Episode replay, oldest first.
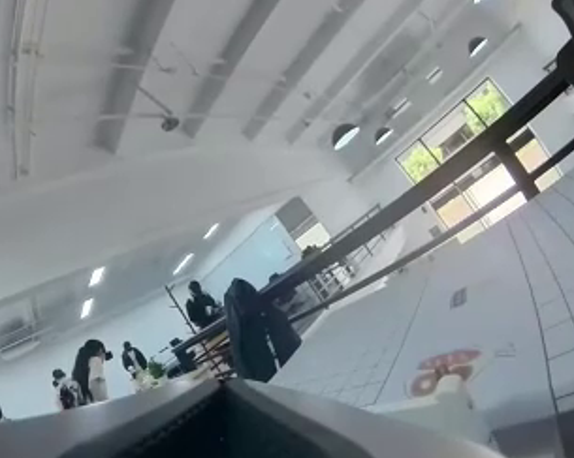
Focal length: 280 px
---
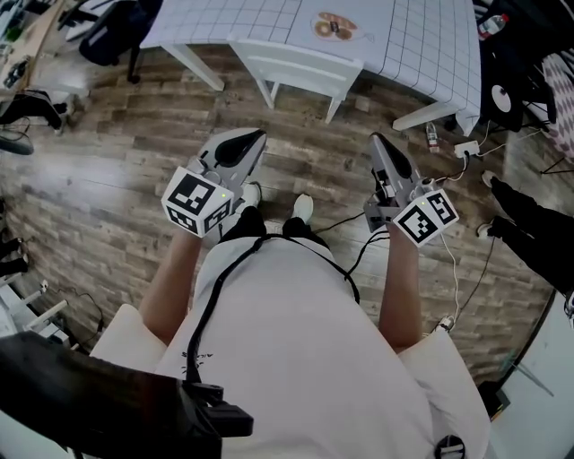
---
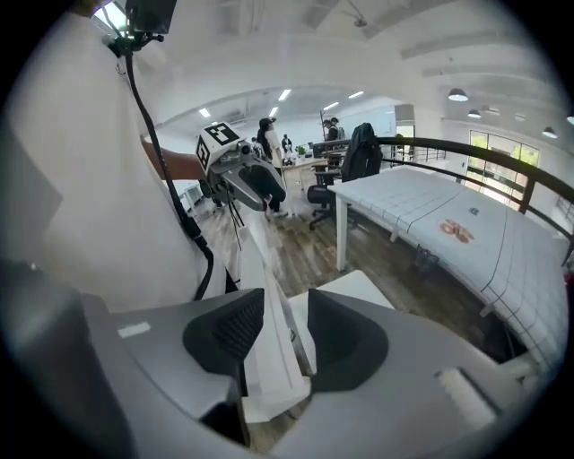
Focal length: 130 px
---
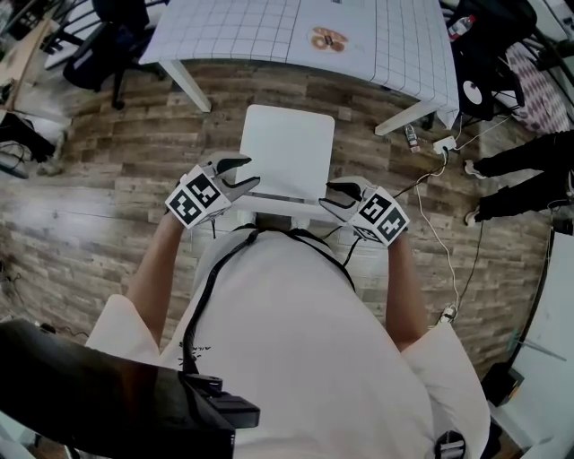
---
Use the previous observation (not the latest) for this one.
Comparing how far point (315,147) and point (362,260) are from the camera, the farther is point (315,147).
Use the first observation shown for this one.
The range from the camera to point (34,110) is one hundred seventy-nine centimetres.
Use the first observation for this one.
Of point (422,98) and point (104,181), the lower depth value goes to point (104,181).
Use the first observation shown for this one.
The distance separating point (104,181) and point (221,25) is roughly two hundred forty-one centimetres.
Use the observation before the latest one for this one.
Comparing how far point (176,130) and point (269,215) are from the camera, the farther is point (176,130).
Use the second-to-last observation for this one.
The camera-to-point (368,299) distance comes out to fifty centimetres.
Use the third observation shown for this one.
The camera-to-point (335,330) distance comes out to seven centimetres.
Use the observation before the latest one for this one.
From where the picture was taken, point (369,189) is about sixty-six centimetres away.
